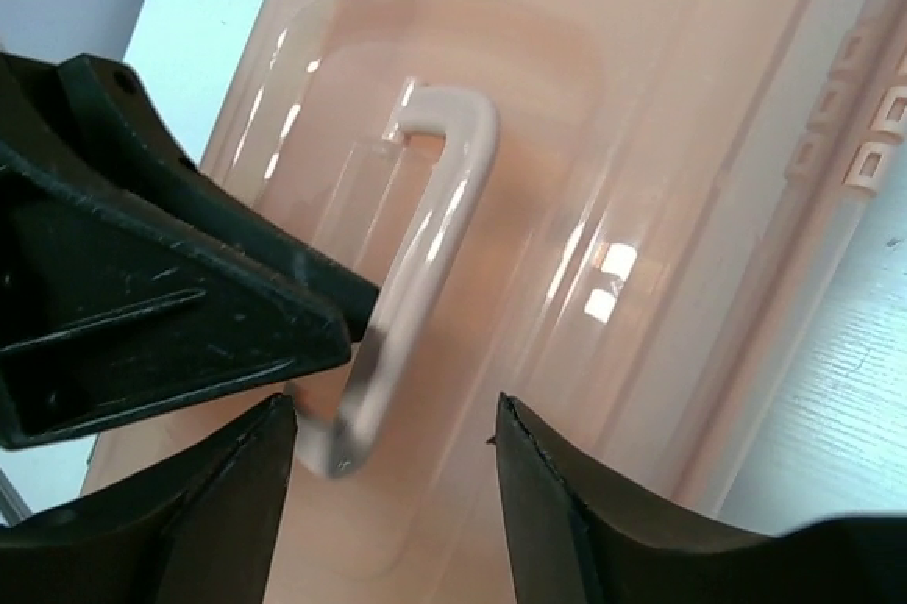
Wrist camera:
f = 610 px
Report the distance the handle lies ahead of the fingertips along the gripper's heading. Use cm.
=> Around 1.9 centimeters.
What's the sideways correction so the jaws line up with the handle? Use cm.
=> 0.7 centimeters left.
